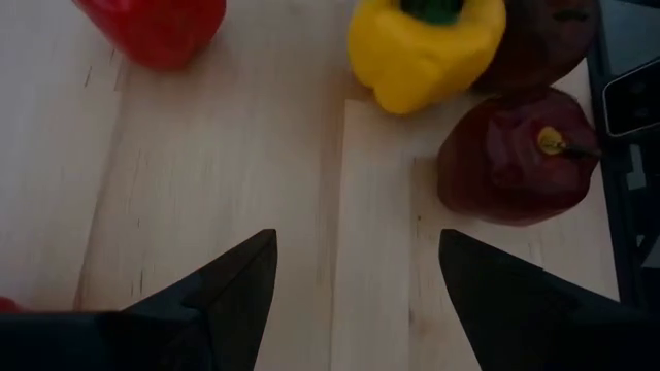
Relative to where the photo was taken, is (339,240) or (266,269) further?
(339,240)

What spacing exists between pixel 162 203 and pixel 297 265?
8.5cm

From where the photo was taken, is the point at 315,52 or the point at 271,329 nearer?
the point at 271,329

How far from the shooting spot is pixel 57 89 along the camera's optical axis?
195 millimetres

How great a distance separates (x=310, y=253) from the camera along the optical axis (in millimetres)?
196

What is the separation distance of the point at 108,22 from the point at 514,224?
0.710 ft

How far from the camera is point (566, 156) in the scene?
148mm

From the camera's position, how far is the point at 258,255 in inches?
3.32

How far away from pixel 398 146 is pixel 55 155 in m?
0.203

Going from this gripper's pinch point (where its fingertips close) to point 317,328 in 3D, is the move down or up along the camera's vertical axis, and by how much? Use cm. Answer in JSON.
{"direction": "down", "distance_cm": 6.0}

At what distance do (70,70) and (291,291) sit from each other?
0.186 metres

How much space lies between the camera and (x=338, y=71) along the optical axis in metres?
0.227

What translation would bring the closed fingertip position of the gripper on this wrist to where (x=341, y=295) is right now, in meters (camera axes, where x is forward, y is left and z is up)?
(0.084, 0.005, -0.043)

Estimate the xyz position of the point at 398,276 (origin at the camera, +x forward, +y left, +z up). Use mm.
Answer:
(201, -40, -53)

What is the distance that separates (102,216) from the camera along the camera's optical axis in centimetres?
18.3

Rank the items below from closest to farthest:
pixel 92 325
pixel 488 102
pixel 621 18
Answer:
pixel 92 325
pixel 488 102
pixel 621 18

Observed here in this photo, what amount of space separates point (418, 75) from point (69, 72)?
20.3cm

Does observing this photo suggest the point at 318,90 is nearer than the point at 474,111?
No

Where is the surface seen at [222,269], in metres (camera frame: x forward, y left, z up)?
(0.075, 0.025, -0.018)

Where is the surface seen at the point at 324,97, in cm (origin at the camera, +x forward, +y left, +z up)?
(22.1, 0.5, 6.0)

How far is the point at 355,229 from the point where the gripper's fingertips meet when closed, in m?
0.094

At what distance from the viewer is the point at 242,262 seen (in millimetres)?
79

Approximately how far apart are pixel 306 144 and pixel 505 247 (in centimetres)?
14.6

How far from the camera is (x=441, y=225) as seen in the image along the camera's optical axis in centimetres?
21.3

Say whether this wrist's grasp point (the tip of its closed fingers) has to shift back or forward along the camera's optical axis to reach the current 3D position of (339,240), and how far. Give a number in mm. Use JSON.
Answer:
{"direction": "forward", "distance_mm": 91}

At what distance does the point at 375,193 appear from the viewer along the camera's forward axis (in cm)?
21.1

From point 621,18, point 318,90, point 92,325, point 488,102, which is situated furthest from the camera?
point 621,18
